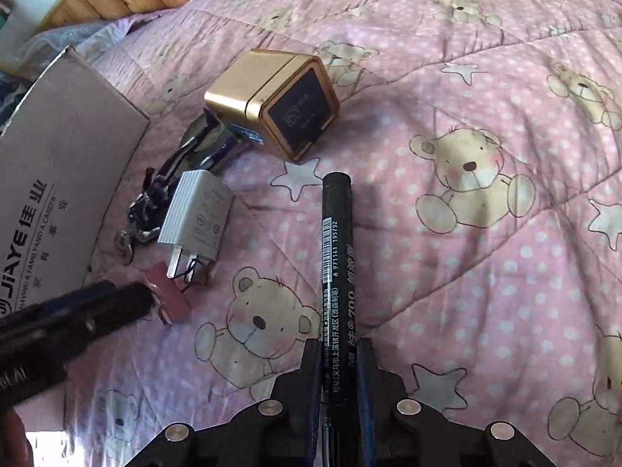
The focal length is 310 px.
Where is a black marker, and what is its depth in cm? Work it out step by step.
Location: (339, 339)
Opposite edges: (322, 327), (354, 326)
Size in pixels = √((354 - 322)² + (327 - 326)²) = 32 px
Physical size ≈ 1.2 cm
Distance from the camera = focal length · physical size / size in pixels = 310 · 1.2 / 32 = 11.6 cm
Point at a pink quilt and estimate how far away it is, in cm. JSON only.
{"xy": [543, 171], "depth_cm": 12.1}
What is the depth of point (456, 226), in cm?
12.7
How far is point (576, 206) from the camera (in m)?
0.11
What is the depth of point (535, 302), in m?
0.11
